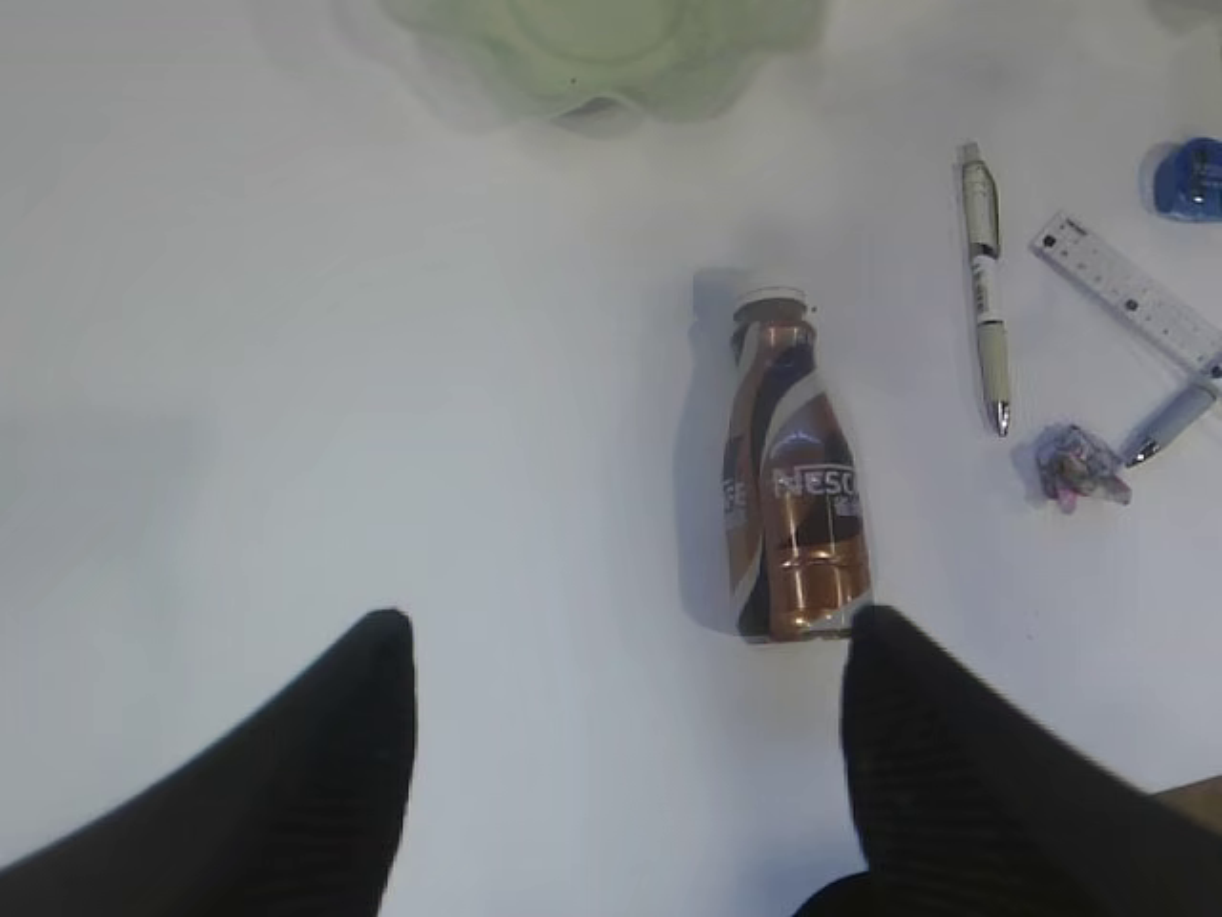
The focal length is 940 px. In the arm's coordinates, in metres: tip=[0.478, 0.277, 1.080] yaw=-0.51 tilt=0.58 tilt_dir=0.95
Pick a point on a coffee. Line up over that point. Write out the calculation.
Coffee: pixel (787, 488)
Where the gripper would land: (568, 641)
Error right in the image: about 0.087 m
Error up in the image: about 0.062 m
Image right, in the arm's axes = (cos(yaw), sin(yaw)) = (cos(-0.51), sin(-0.51)) = (0.873, -0.488)
Image up, in the arm's axes = (-sin(yaw), cos(yaw)) = (0.488, 0.873)
Move = error right * image right + error up * image up = 0.087 * (0.873, -0.488) + 0.062 * (0.488, 0.873) = (0.106, 0.012) m
New position = tip + move = (0.478, 0.277) + (0.106, 0.012) = (0.584, 0.289) m
Distance to move = sqrt(0.106^2 + 0.012^2) = 0.107 m
Lined up before moving (within 0.02 m)? 0.107 >= 0.02, so no
